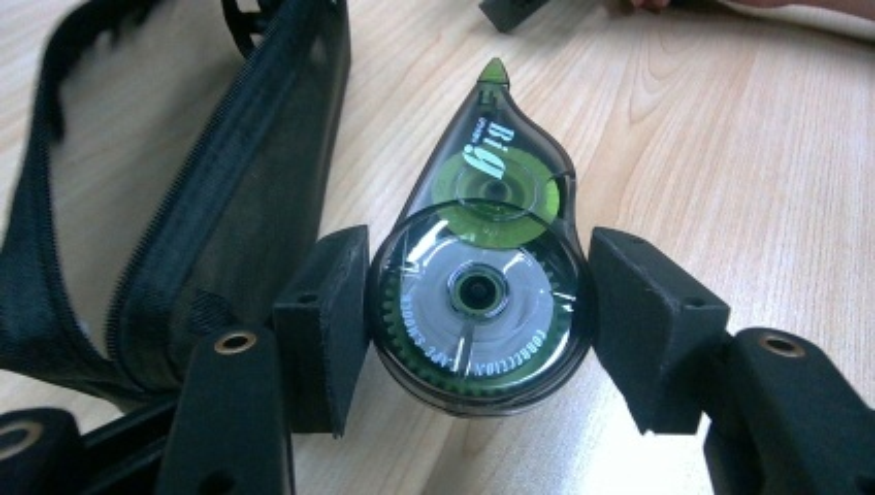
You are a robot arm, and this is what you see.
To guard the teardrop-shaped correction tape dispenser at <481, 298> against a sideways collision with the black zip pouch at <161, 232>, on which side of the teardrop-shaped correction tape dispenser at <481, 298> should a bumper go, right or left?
left
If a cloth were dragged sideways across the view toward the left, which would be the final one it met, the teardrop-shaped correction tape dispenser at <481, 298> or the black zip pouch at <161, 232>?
the black zip pouch
